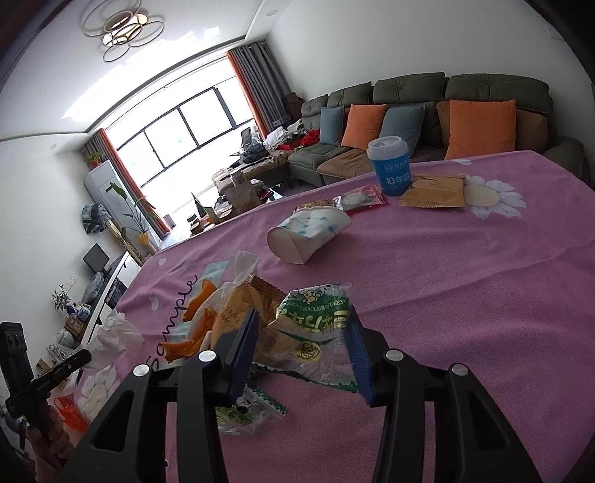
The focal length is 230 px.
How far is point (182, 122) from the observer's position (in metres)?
3.58

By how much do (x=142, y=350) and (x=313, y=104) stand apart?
2681 mm

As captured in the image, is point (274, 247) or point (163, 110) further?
point (163, 110)

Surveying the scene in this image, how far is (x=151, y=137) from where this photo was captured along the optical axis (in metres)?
3.45

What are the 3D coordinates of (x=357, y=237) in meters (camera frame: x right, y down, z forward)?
(0.061, -0.022, 0.241)

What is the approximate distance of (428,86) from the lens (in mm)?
899

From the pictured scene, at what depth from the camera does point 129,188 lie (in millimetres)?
2654

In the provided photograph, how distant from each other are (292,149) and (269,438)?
8.056 feet

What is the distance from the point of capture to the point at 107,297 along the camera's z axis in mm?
1611

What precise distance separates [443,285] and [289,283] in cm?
14.3

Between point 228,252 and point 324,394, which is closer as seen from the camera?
point 324,394

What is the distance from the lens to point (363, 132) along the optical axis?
1.42m

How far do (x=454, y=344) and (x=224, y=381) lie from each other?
0.14 m

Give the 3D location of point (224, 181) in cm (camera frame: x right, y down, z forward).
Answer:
(-84.2, -84.5, 235.0)

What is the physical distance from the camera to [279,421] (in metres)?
0.12

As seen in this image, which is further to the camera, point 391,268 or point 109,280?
point 109,280

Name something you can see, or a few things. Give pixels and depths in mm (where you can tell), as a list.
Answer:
- tipped paper cup [309,234]: 223 mm
- upright blue cup [391,167]: 250 mm
- red-edged packet [359,199]: 291 mm
- gold packet [435,193]: 228 mm
- clear green-printed snack wrapper [316,327]

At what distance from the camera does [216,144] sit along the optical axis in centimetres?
407.5
